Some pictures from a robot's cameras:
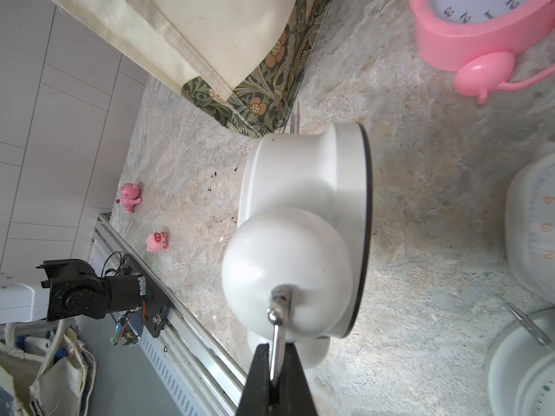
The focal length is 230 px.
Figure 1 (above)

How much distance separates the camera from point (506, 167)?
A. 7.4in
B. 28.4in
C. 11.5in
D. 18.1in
A. 7.4in
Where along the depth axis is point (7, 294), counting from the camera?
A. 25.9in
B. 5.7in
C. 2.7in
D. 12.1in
D. 12.1in
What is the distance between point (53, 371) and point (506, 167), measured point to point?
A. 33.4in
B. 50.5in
A. 33.4in
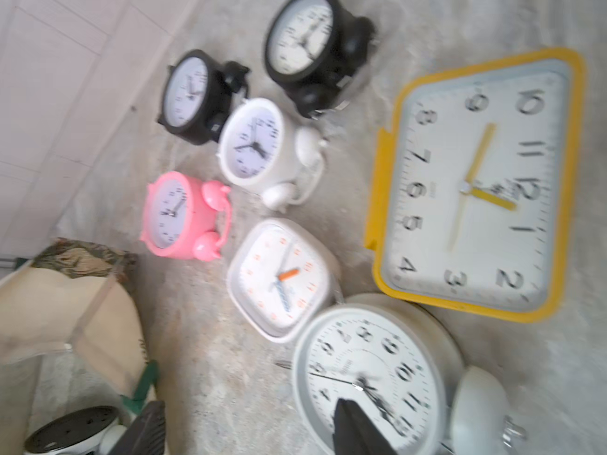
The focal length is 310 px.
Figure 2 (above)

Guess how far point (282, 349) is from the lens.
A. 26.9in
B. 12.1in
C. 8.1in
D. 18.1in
B. 12.1in
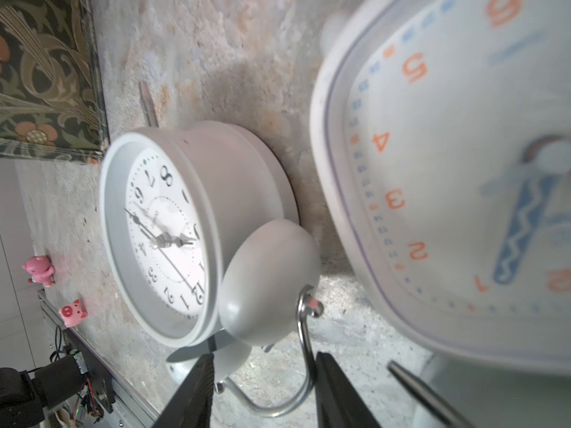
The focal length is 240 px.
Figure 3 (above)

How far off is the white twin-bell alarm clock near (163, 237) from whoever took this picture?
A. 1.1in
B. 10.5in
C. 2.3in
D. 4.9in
D. 4.9in
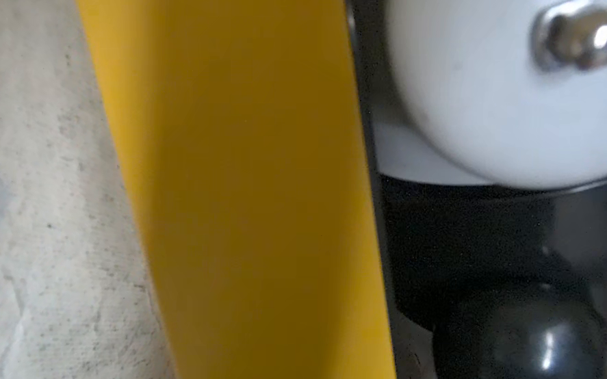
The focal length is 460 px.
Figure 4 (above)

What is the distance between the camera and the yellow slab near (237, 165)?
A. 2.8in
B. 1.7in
A. 2.8in
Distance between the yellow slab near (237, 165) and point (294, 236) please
0.5in
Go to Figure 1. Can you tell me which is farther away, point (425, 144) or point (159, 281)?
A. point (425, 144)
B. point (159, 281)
B. point (159, 281)
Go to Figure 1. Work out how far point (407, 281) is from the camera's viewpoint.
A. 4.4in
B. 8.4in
B. 8.4in
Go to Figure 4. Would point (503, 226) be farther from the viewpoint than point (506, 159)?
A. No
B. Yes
B. Yes
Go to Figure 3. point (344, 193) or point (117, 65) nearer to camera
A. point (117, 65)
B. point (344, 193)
B. point (344, 193)
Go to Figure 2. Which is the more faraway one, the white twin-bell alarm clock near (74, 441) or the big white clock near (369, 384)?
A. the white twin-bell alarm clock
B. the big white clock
A. the white twin-bell alarm clock
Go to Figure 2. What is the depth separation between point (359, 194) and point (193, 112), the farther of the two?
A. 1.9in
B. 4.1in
B. 4.1in
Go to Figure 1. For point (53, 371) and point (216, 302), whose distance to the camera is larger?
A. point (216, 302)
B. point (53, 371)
B. point (53, 371)
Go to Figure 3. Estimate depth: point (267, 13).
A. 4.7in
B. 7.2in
A. 4.7in
